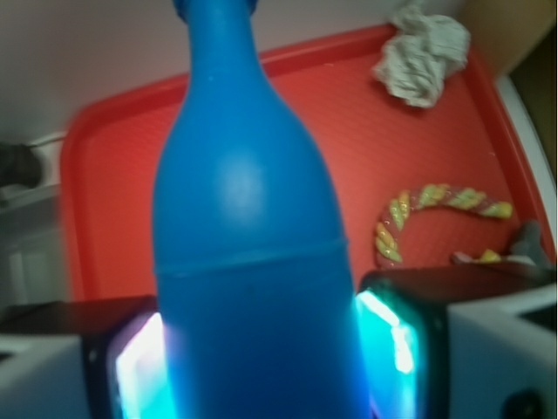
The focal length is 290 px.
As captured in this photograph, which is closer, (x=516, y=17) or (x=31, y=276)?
(x=516, y=17)

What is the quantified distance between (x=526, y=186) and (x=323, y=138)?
175mm

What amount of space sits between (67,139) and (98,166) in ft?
0.127

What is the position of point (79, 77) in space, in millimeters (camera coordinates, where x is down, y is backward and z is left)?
(-118, -235, 160)

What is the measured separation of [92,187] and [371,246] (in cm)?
25.5

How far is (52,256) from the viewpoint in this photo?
0.255 m

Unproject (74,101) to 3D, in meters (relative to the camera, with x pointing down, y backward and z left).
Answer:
(-0.104, -0.256, 0.178)

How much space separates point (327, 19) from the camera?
237 millimetres

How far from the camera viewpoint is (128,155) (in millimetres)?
264

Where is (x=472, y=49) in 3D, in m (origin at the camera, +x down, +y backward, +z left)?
(-0.149, -0.241, -0.188)

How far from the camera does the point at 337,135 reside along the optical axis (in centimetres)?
25.2

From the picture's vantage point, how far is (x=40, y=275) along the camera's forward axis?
25.4cm

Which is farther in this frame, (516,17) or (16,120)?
(16,120)

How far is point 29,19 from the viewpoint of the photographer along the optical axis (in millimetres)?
176

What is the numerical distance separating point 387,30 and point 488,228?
0.195 meters

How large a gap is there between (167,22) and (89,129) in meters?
0.128

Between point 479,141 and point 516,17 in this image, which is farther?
point 479,141

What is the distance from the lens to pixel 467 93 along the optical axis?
0.817 feet

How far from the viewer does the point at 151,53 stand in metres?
0.232

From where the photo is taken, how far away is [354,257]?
0.771ft

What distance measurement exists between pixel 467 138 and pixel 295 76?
164mm
